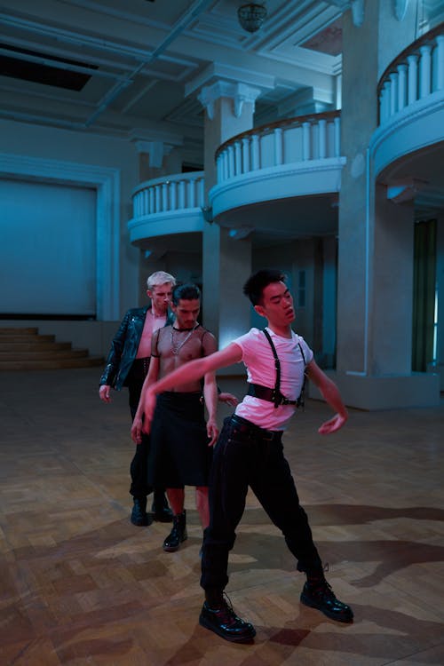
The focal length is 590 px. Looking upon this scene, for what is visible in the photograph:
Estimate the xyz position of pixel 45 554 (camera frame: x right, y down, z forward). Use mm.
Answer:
(-978, 1230, 3264)

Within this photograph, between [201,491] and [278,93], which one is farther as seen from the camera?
[278,93]

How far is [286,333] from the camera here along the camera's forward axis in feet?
8.04

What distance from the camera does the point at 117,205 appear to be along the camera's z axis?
17.5m

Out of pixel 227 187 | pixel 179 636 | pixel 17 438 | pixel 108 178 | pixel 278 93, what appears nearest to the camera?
pixel 179 636

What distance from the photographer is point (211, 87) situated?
1280 centimetres

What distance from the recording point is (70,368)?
1535 cm

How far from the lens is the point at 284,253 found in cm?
1644

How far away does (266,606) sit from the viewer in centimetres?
268

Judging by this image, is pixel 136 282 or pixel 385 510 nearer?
pixel 385 510

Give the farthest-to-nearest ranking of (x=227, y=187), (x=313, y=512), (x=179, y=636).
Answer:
(x=227, y=187) → (x=313, y=512) → (x=179, y=636)

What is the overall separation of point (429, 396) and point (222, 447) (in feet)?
24.6

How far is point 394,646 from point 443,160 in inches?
250

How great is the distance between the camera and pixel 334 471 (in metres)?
5.15

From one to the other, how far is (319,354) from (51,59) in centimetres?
931

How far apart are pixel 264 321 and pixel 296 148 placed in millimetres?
8044

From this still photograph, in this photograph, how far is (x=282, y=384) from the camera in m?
2.40

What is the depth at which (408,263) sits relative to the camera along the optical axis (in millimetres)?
8977

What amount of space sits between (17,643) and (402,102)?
725 centimetres

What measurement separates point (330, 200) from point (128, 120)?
889 cm

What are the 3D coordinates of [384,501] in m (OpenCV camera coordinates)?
(1.20, 1.24, 4.32)

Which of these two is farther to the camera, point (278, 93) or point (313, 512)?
point (278, 93)

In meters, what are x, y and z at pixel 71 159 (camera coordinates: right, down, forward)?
(-4.33, -4.99, 16.91)
